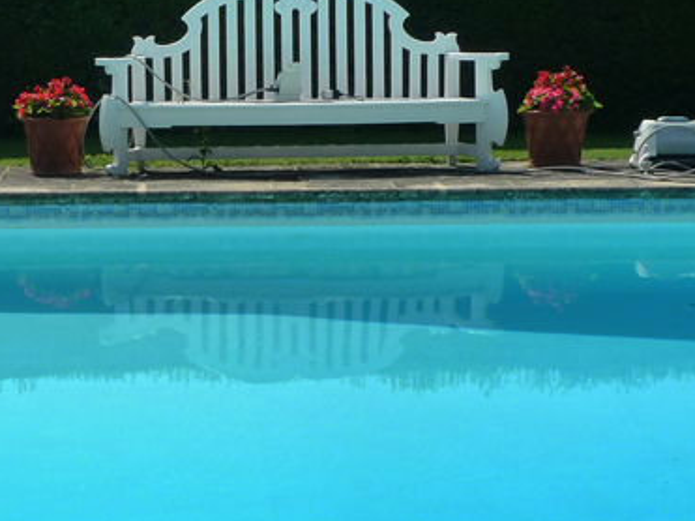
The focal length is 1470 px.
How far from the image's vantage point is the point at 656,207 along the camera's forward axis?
8.50m

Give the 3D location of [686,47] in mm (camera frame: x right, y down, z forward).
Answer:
(2538, -1599, 11282)

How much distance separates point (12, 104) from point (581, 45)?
427 cm

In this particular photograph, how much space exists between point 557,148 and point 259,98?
6.23ft

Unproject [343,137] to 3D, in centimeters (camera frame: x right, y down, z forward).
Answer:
(-3, -94, 1131)

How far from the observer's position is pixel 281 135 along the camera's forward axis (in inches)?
447

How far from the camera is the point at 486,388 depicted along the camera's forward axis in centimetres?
524

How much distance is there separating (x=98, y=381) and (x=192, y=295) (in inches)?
62.7

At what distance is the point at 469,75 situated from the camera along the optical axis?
11.2 meters

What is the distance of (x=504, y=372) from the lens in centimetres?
549

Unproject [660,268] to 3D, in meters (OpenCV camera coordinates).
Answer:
(1.57, 0.04, 7.57)

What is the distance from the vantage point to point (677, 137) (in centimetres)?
905

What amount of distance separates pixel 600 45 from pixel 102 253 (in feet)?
16.4

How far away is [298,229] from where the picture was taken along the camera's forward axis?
26.9 feet

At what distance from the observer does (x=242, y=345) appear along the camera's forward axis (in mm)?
5843

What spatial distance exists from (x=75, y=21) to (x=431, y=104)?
3137 mm

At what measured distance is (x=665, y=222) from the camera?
27.8ft

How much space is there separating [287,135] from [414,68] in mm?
2104
